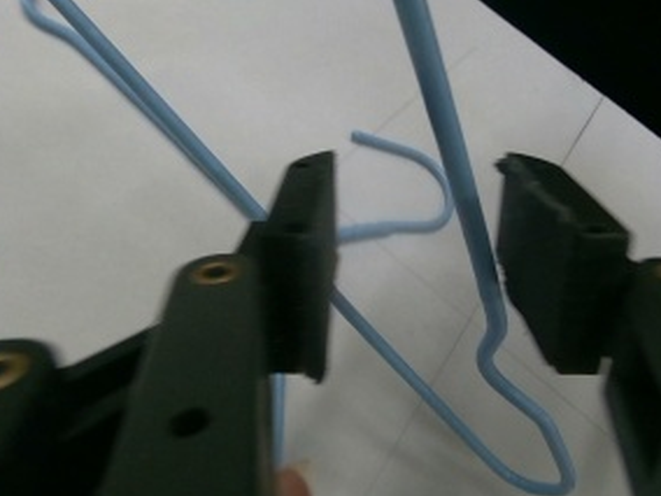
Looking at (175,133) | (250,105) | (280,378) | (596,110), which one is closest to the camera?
(280,378)

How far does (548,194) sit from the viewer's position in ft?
0.295

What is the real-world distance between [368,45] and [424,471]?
0.233 metres

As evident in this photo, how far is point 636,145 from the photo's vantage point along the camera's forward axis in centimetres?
33.9

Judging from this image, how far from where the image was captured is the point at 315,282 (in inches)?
3.31

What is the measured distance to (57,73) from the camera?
21.9 centimetres

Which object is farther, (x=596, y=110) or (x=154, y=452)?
(x=596, y=110)

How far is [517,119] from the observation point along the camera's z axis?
307mm

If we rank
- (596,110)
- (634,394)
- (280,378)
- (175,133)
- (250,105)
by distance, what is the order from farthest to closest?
(596,110)
(250,105)
(175,133)
(280,378)
(634,394)

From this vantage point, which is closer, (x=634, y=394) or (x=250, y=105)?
(x=634, y=394)

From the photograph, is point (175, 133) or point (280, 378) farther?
point (175, 133)

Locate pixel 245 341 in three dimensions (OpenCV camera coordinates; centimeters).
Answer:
(-1.1, 1.2, 6.6)

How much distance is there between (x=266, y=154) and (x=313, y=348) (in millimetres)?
157

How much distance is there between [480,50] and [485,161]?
4.18 inches

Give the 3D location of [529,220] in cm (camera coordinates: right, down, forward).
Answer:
(3.9, -0.5, 9.5)

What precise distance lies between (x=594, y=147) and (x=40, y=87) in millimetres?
311

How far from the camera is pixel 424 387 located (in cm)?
19.6

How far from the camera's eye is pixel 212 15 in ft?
0.874

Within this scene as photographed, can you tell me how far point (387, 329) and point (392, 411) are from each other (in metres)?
0.032

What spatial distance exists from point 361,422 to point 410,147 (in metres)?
0.144

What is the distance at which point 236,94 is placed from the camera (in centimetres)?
24.4

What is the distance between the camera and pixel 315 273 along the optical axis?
8.4cm

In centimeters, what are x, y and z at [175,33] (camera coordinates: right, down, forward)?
(-7.4, -10.4, 25.2)
